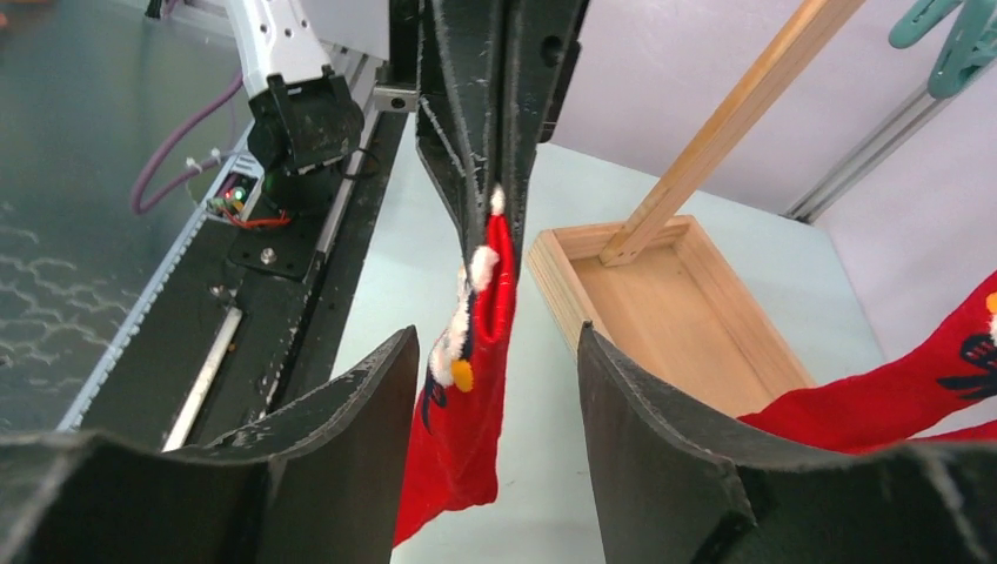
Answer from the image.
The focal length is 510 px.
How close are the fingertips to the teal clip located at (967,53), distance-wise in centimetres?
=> roughly 28.0 centimetres
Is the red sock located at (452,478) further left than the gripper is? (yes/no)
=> yes
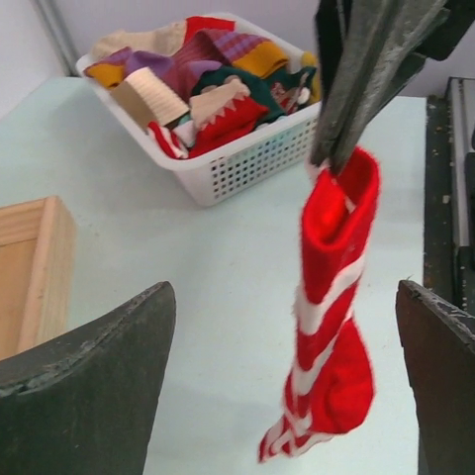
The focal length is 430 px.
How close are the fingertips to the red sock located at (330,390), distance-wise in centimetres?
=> roughly 4.9 centimetres
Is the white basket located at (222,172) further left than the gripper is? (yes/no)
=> yes
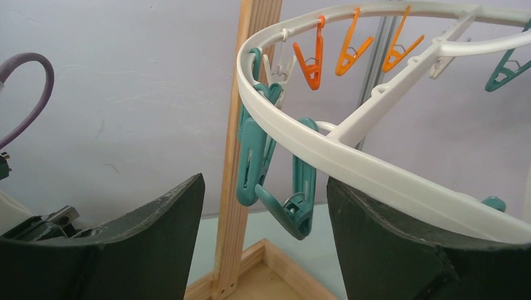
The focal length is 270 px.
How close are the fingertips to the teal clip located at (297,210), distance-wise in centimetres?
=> roughly 2.6 centimetres
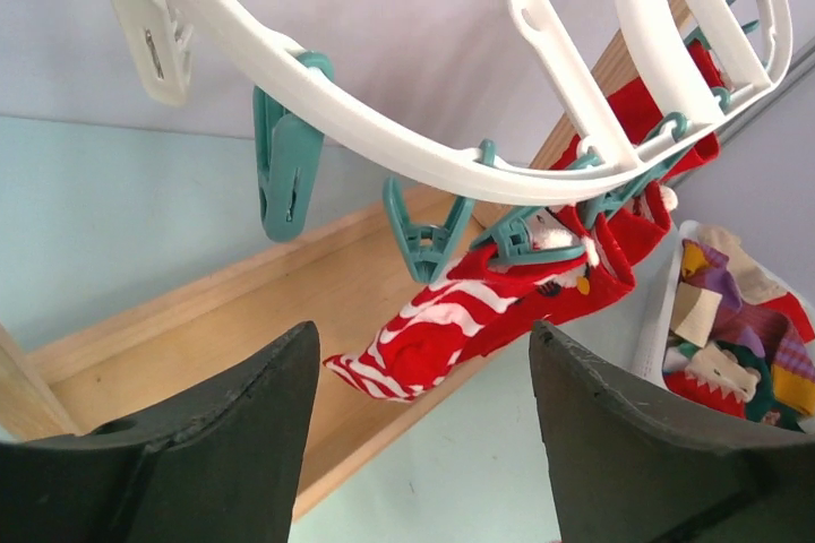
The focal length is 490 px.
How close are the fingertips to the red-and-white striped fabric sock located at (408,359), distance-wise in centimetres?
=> roughly 14.4 centimetres
